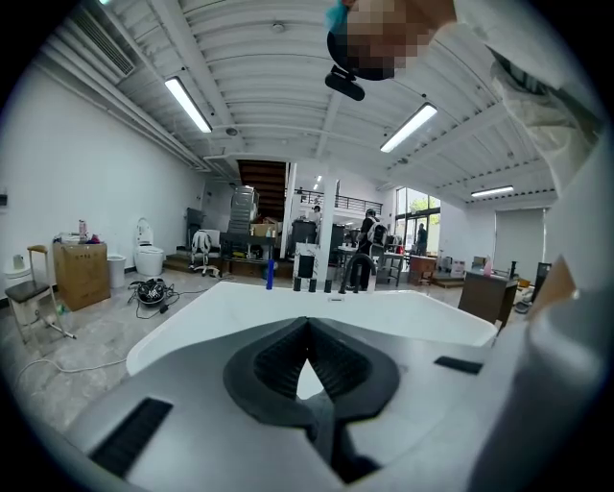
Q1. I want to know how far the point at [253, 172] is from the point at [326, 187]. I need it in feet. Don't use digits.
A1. Seven feet.

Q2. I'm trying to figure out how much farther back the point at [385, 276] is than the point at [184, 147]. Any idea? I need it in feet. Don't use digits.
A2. Five feet.

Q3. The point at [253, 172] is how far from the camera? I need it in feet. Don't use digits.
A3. Twelve feet.

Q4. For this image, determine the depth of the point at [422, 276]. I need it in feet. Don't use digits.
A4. Twelve feet.

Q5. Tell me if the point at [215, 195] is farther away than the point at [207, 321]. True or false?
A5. True.

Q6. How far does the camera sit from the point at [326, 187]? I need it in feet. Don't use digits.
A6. Ten feet.

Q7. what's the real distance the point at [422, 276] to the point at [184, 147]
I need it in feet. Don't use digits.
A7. Twenty-three feet.

